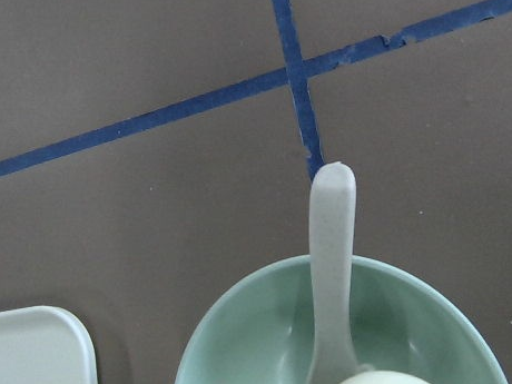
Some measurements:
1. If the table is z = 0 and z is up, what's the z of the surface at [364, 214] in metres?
It's 0.000 meters up.
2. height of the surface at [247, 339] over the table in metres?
It's 0.033 meters up.
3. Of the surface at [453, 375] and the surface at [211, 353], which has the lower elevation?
The surface at [453, 375] is lower.
